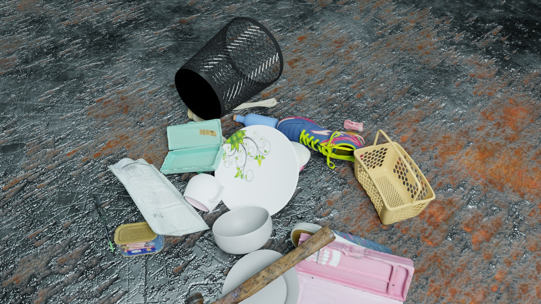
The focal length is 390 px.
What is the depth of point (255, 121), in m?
1.097
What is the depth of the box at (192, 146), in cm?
100.3
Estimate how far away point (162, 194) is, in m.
0.907
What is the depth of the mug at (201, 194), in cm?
92.8
